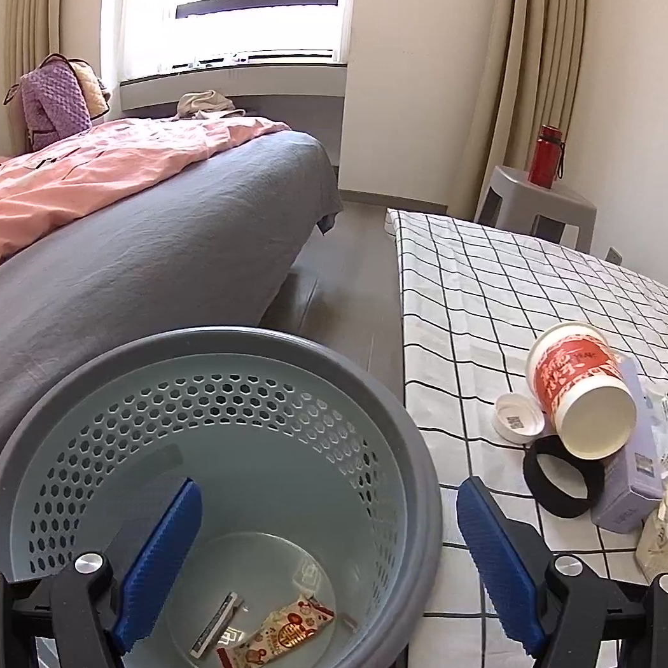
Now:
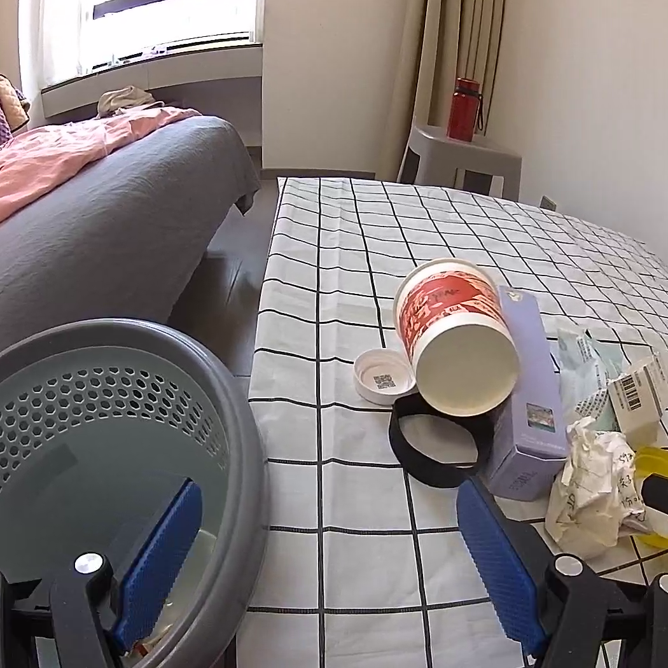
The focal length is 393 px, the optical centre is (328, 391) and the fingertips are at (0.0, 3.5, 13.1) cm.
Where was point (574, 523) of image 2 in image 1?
[660, 552]
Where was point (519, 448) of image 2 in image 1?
[633, 489]
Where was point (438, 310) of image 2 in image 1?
[582, 370]
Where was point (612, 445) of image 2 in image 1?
out of view
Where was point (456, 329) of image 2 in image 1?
[599, 389]
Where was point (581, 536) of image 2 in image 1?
[664, 563]
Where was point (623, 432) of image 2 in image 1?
out of view
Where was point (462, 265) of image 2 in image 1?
[588, 329]
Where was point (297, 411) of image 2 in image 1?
[450, 442]
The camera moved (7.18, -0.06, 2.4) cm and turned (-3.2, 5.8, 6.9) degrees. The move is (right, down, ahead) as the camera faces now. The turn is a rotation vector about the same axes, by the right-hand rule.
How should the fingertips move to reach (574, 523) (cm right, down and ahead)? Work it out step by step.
Same point in image 1: (660, 552)
Lens distortion: too large to triangulate
Depth ~ 15.3 cm
Right of the camera ~ 11.7 cm
Down from the camera ~ 6.3 cm
Offset = (right, down, depth) - fingertips = (11.7, 6.3, 15.3) - (0.0, 3.5, 13.1) = (11.7, 2.8, 2.2) cm
Between the fingers? no
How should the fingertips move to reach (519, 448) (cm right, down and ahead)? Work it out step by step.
Same point in image 1: (633, 489)
Lens distortion: too large to triangulate
Depth ~ 16.4 cm
Right of the camera ~ 8.8 cm
Down from the camera ~ 2.6 cm
Offset = (right, down, depth) - fingertips = (8.8, 2.6, 16.4) - (0.0, 3.5, 13.1) = (8.8, -0.9, 3.3) cm
Between the fingers? no
